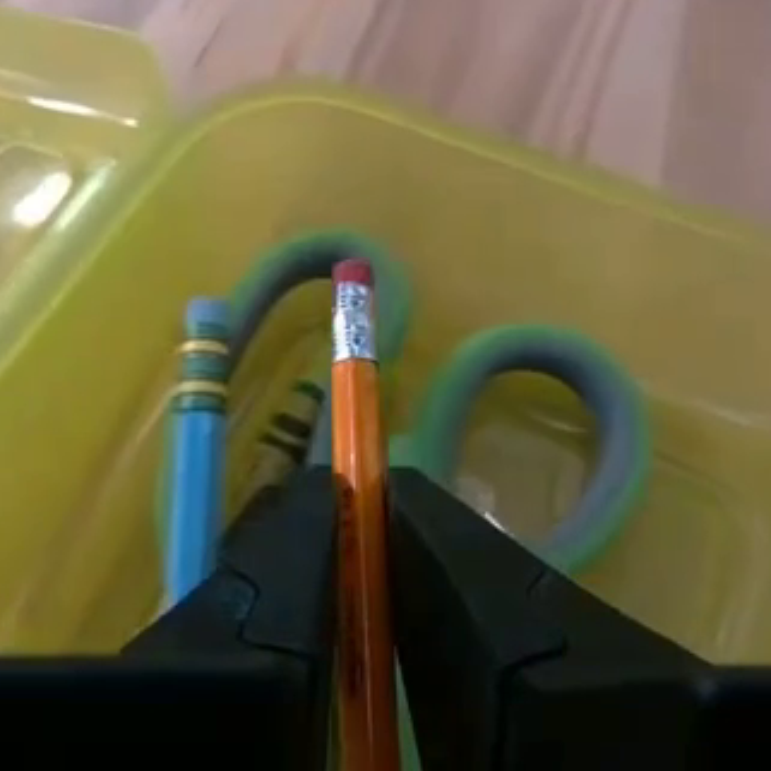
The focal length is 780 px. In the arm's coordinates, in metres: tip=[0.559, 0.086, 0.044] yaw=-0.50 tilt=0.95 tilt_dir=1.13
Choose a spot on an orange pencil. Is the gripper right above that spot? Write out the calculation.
Orange pencil: pixel (356, 380)
Where the gripper would land: (373, 576)
Offset right in the image ≈ -0.001 m
Offset up in the image ≈ 0.017 m
Image right, in the arm's axes = (cos(yaw), sin(yaw)) = (cos(-0.50), sin(-0.50)) = (0.878, -0.479)
Image up, in the arm's axes = (-sin(yaw), cos(yaw)) = (0.479, 0.878)
Move = offset right × image right + offset up × image up = -0.001 × (0.878, -0.479) + 0.017 × (0.479, 0.878) = (0.007, 0.015) m
Goal = tip + move = (0.559, 0.086) + (0.007, 0.015) = (0.566, 0.101) m
Distance to move = √(0.007² + 0.015²) = 0.017 m
Lined up (within 0.02 m)? 0.017 < 0.02, so yes
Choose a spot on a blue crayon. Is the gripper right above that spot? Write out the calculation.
Blue crayon: pixel (193, 426)
Where the gripper would land: (373, 576)
Offset right in the image ≈ -0.027 m
Offset up in the image ≈ 0.016 m
Image right, in the arm's axes = (cos(yaw), sin(yaw)) = (cos(-0.50), sin(-0.50)) = (0.878, -0.479)
Image up, in the arm's axes = (-sin(yaw), cos(yaw)) = (0.479, 0.878)
Move = offset right × image right + offset up × image up = -0.027 × (0.878, -0.479) + 0.016 × (0.479, 0.878) = (-0.016, 0.027) m
Goal = tip + move = (0.559, 0.086) + (-0.016, 0.027) = (0.543, 0.113) m
Distance to move = √((-0.016)² + 0.027²) = 0.031 m
Lined up (within 0.02 m)? 0.031 ≥ 0.02, so no
